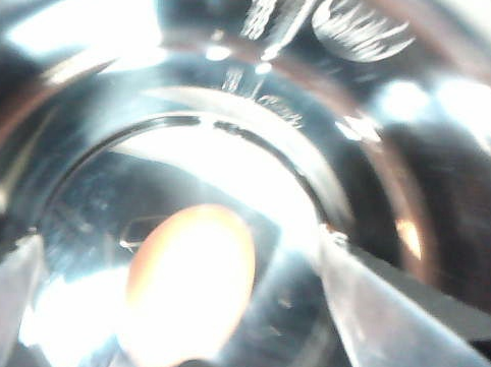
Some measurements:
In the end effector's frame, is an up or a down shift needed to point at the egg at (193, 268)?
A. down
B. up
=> A. down
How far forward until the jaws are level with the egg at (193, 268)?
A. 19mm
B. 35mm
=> A. 19mm
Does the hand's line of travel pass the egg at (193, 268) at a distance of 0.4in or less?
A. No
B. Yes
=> A. No
